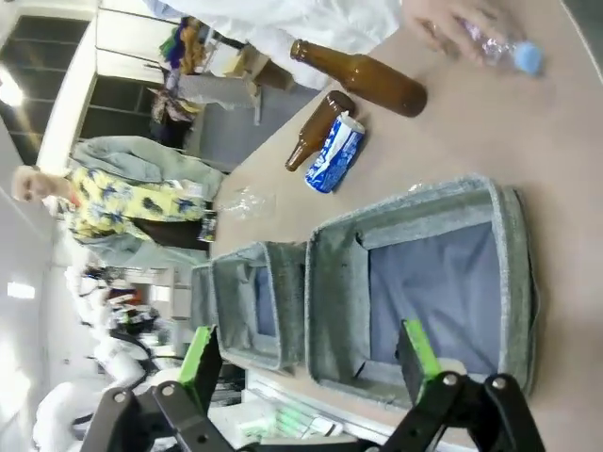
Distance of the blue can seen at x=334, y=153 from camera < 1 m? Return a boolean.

true

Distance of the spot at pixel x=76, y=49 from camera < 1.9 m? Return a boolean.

false

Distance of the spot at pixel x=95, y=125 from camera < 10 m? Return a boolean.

true

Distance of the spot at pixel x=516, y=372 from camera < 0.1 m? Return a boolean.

false

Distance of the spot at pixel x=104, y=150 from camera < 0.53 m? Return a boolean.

false

